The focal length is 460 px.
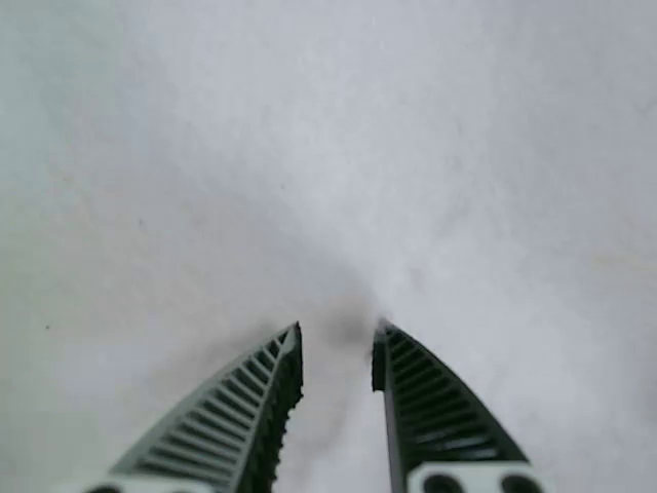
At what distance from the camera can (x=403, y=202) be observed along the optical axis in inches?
5.59

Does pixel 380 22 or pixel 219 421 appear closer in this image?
pixel 219 421

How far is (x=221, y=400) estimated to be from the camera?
95 millimetres

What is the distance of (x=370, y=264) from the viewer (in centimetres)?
14.4

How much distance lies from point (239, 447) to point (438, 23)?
0.409ft

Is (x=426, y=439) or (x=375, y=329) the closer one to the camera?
(x=426, y=439)

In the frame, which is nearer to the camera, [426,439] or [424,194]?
[426,439]

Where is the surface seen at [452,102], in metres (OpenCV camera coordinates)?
(0.037, -0.043, 0.139)

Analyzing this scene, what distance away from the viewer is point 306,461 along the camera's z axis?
14.9 cm

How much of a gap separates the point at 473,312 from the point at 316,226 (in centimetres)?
5.6

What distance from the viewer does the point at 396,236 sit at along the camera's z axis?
0.470ft

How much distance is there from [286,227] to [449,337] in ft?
0.203

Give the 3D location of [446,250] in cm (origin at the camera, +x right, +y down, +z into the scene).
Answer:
(3.7, 0.1, 14.4)

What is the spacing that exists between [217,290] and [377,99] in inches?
2.98

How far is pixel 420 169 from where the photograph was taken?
141mm

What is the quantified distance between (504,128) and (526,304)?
5.5 centimetres

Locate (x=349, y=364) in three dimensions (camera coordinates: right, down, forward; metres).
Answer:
(0.007, 0.037, 0.148)

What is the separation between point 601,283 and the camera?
0.143 meters

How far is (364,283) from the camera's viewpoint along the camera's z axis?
0.145 meters

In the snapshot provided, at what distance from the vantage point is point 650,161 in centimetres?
14.0

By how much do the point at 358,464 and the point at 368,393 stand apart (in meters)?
0.023
